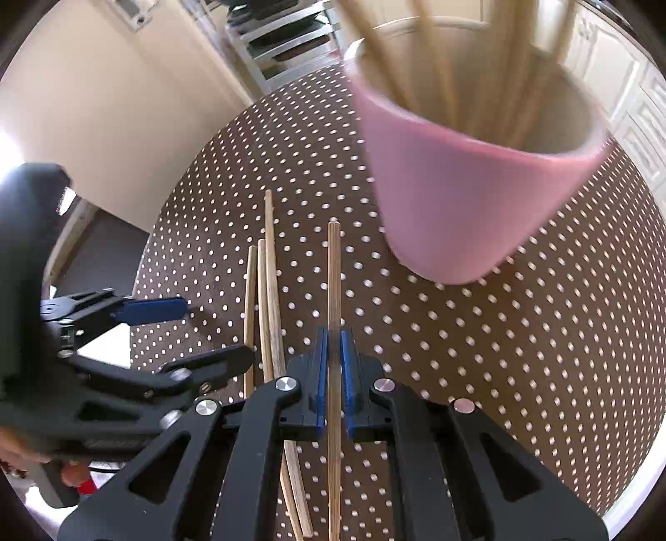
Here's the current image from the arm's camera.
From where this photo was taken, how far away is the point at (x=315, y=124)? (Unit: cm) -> The depth of the point at (x=315, y=124) is 18.1 centimeters.
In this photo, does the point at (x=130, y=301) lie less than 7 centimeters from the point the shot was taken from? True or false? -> false
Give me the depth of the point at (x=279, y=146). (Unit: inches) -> From the lens, the point at (x=279, y=146) is about 7.3 inches away.
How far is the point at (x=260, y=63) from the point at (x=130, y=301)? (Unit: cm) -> The vector from the point at (x=260, y=63) to the point at (x=130, y=301) has a length of 74.2 centimeters.
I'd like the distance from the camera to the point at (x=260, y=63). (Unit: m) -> From where the picture was taken, the point at (x=260, y=63) is about 0.533 meters away.
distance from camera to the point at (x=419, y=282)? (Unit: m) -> From where the picture was taken, the point at (x=419, y=282) is about 0.131 meters away.
